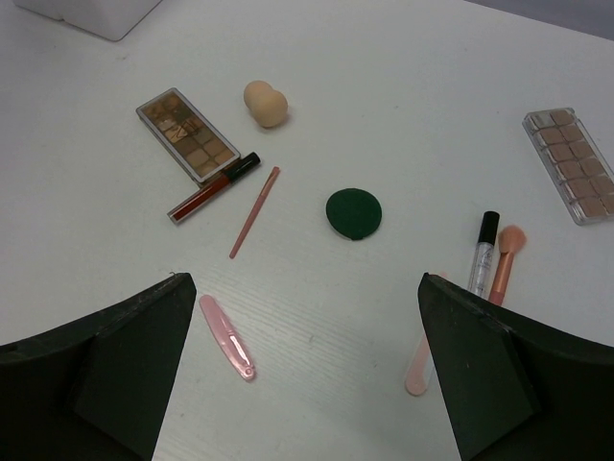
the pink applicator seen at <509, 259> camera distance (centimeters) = 32
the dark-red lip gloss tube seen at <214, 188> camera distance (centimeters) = 36
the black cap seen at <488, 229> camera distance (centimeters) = 33
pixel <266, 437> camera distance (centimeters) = 27
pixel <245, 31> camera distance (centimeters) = 47
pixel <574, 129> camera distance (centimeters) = 38
